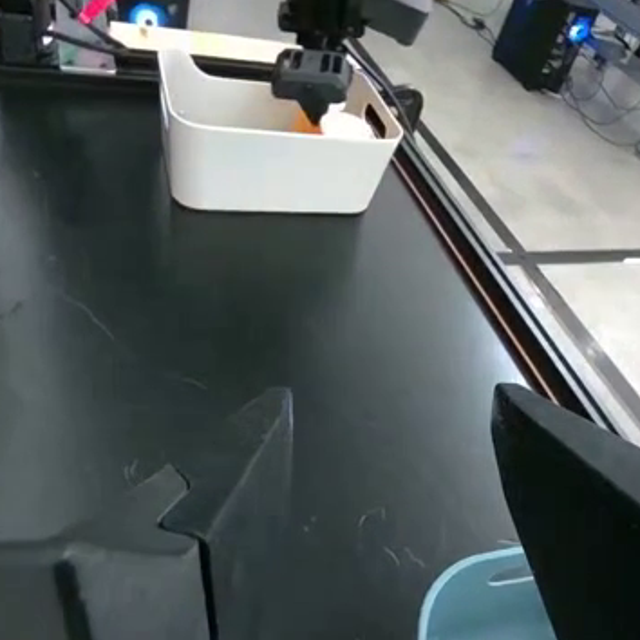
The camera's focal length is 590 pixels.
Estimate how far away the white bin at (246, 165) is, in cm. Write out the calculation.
Physical span ≈ 18.3 cm
Edge pixels: (163, 126), (393, 150)
Span in pixels = √((393 - 163)² + (150 - 126)²) = 231 px
Depth = focal length · physical span / span in pixels = 590 · 18.3 / 231 = 46.7 cm
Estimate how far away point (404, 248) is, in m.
0.526
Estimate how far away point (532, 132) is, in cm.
299.0
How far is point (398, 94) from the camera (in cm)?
68.3
